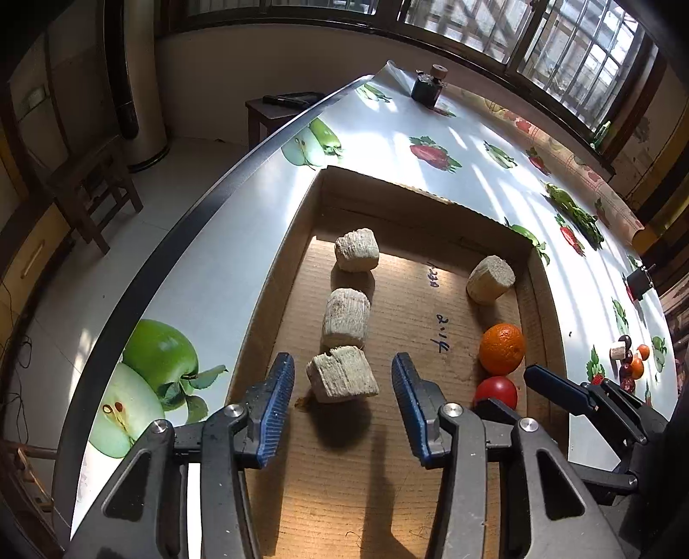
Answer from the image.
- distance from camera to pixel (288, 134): 23.2 centimeters
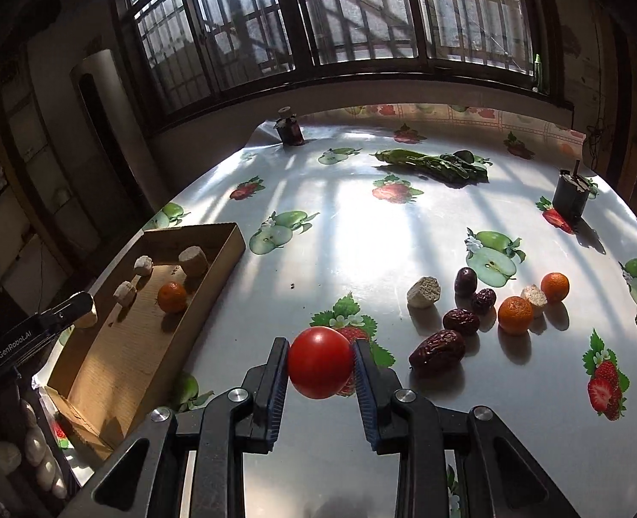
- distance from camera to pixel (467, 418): 6.3 centimeters
